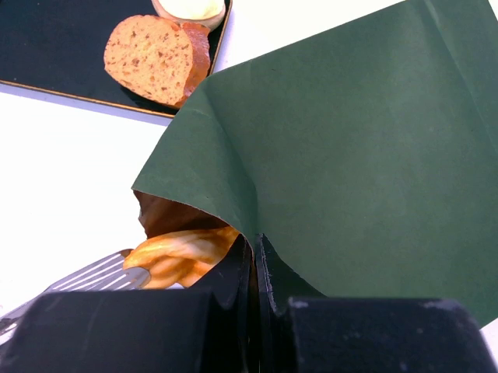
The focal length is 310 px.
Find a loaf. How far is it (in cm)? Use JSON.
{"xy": [156, 57], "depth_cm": 31.0}
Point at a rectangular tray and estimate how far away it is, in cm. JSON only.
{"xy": [52, 39], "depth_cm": 36.0}
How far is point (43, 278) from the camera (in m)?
0.31
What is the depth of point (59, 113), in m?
0.34
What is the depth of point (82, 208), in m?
0.32
